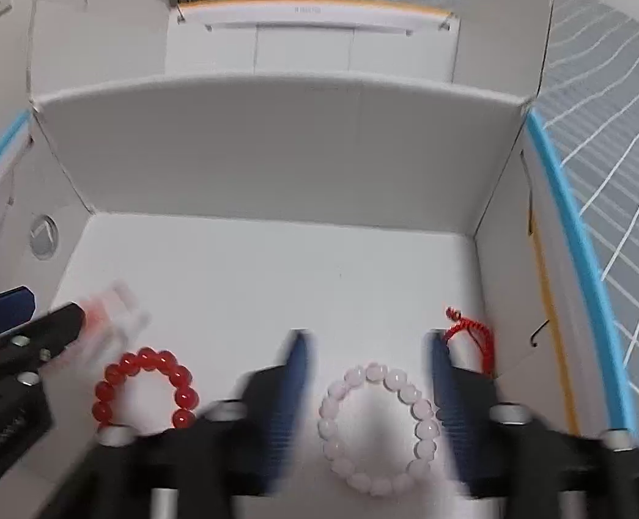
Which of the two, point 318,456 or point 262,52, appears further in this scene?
point 262,52

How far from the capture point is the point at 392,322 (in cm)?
23.3

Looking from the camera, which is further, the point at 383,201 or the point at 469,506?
the point at 383,201

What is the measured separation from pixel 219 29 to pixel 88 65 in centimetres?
17.7

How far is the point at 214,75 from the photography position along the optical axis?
0.187 meters

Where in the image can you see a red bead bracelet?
(144, 388)

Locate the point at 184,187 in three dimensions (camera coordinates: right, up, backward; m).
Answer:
(-0.100, 0.052, -0.261)

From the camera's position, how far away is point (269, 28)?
369 millimetres

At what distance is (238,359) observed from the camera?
22.3cm

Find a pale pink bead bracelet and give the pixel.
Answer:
(378,427)

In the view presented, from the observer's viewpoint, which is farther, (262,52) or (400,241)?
(262,52)

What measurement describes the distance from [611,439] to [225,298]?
0.229 m

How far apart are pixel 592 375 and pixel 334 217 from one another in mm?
201

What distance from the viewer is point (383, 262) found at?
0.258 m

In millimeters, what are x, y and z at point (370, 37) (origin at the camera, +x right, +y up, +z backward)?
(50, 247, -364)

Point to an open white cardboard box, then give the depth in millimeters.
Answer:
(271, 145), 223 millimeters

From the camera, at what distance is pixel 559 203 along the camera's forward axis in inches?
5.42

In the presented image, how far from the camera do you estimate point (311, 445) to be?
192mm

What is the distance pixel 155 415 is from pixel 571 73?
2.407 ft

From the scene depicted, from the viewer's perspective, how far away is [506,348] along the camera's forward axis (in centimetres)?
19.0
